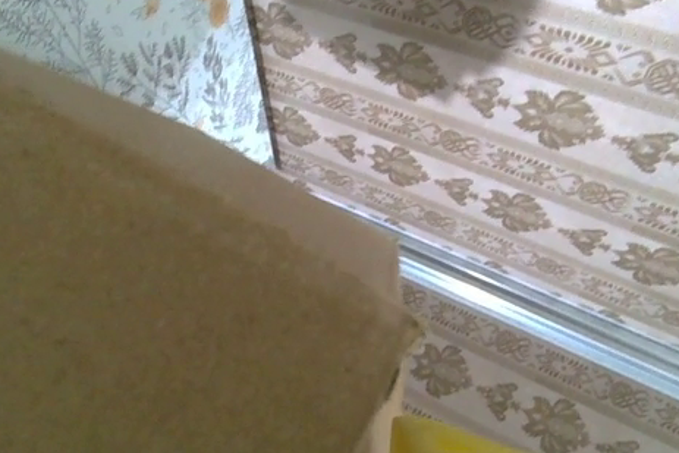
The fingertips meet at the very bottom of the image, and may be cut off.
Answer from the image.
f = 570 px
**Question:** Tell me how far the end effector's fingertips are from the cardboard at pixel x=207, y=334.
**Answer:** 23 millimeters

